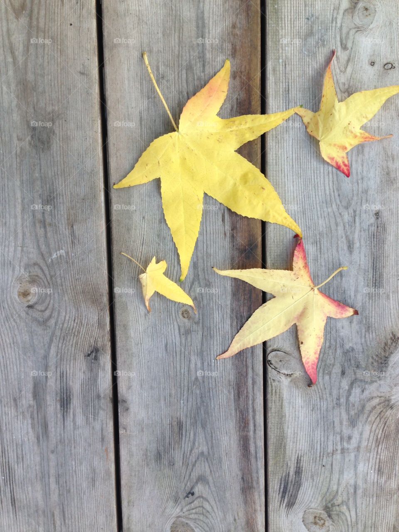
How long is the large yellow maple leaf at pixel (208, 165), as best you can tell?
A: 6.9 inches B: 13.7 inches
A
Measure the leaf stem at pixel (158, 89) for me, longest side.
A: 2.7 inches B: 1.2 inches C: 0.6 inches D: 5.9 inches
A
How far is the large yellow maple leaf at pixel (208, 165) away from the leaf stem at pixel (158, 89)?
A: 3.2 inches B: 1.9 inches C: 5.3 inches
A
